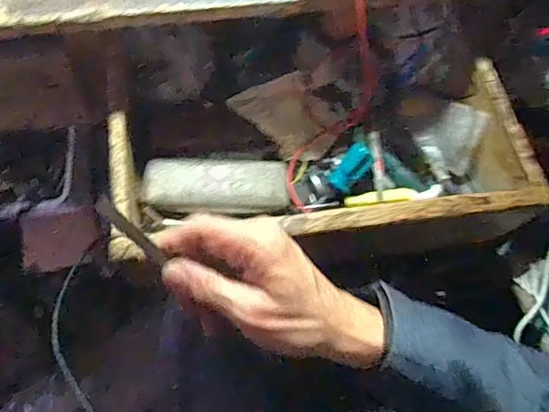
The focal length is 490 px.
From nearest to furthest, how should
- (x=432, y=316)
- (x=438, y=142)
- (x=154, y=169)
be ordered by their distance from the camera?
1. (x=432, y=316)
2. (x=154, y=169)
3. (x=438, y=142)

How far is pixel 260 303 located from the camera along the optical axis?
1.039 feet

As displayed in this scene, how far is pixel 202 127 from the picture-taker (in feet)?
1.752

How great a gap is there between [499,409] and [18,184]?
80.9 centimetres

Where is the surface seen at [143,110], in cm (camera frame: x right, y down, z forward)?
(-14.5, -10.6, 51.3)

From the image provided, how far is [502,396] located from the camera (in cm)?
36.5

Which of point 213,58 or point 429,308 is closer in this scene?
point 429,308

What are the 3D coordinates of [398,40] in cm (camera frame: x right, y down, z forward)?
(14.1, -19.5, 57.5)

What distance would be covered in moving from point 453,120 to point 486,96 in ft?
0.152

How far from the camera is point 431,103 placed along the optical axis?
58.6 centimetres

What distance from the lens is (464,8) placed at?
0.540 metres

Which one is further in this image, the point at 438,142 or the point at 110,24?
the point at 438,142

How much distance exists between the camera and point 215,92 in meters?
0.531

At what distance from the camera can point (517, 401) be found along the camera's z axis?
0.367m

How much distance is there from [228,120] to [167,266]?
0.834ft

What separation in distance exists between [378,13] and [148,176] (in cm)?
32.7

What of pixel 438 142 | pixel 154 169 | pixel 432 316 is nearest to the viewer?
pixel 432 316

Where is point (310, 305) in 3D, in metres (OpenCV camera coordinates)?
(0.020, 0.062, 0.325)

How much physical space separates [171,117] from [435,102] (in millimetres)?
303

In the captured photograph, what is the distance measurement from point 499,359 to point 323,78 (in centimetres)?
33.4

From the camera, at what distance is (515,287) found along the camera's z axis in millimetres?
760

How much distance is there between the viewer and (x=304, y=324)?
1.063 feet
